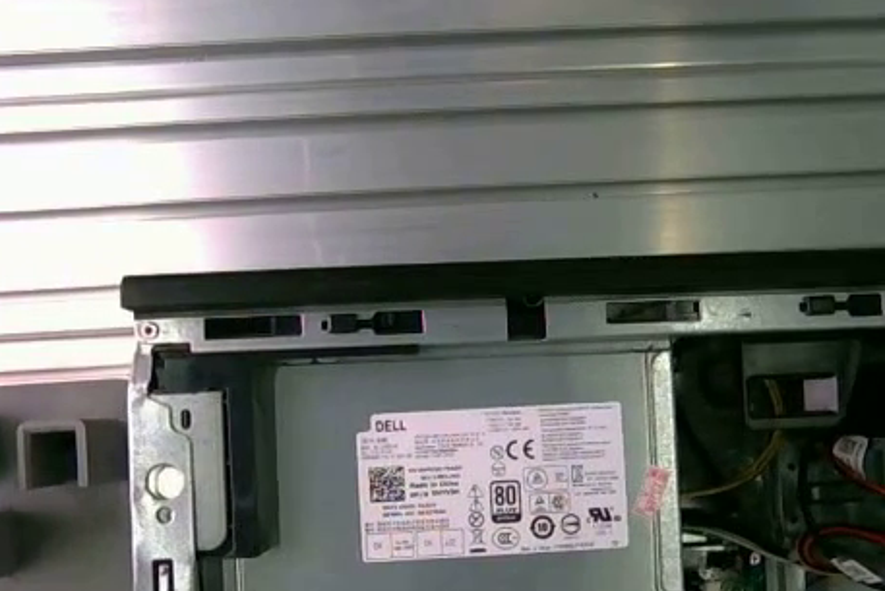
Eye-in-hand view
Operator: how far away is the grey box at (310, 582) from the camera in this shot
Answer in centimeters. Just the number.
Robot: 21.9
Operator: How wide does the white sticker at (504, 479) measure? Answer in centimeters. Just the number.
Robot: 4.2
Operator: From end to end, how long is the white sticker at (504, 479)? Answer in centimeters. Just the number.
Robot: 7.7
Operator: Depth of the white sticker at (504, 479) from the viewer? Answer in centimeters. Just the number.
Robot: 22.1
